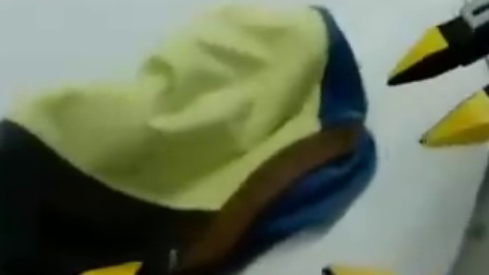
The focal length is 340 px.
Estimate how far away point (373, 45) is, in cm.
34.0
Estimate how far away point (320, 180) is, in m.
0.197
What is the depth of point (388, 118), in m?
0.276
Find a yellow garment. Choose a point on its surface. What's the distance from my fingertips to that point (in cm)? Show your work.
Where the fingertips would meet: pixel (225, 256), depth ≈ 12.4 cm
Yellow garment: pixel (227, 94), depth ≈ 19.5 cm
Forward = object depth - fingertip depth = 19.5 - 12.4 = 7.1 cm
Right of the fingertips ≈ 0.0 cm
Down from the fingertips ≈ -6.8 cm
Total distance = √(forward² + right² + down²) = √(7.1² + 0.0² + (-6.8)²) = 9.8 cm
